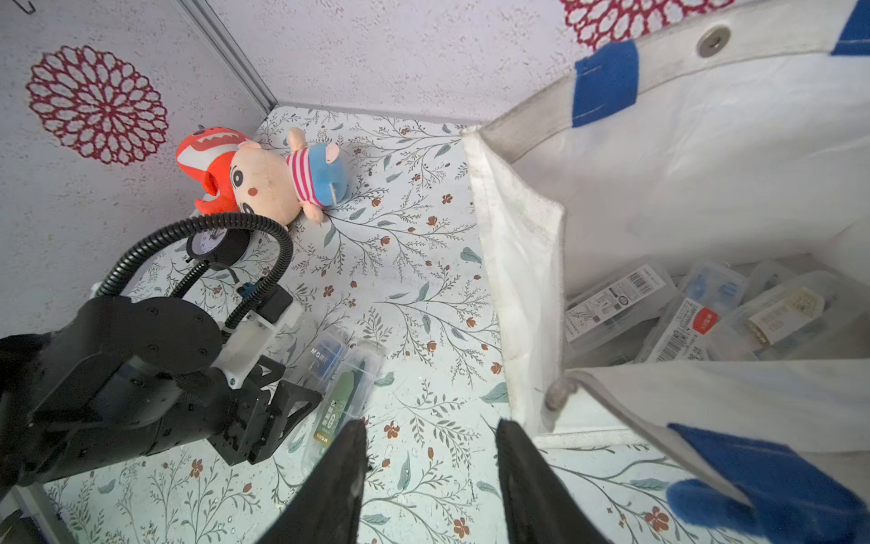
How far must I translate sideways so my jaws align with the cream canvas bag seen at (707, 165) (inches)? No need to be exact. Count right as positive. 8
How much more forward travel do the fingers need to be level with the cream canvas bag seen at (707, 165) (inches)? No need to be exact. 7
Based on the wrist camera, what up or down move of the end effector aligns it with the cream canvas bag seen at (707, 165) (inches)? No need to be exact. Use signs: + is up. 2
